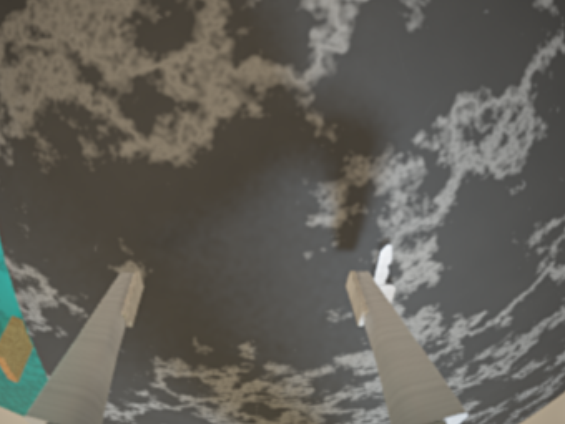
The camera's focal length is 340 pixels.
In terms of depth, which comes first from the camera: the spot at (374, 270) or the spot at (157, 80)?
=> spot at (157, 80)
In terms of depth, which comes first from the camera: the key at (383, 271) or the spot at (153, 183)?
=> spot at (153, 183)
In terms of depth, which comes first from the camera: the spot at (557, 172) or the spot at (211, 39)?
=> spot at (211, 39)
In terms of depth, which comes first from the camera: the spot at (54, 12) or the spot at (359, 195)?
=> spot at (54, 12)
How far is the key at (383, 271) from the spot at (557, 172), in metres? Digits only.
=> 0.106
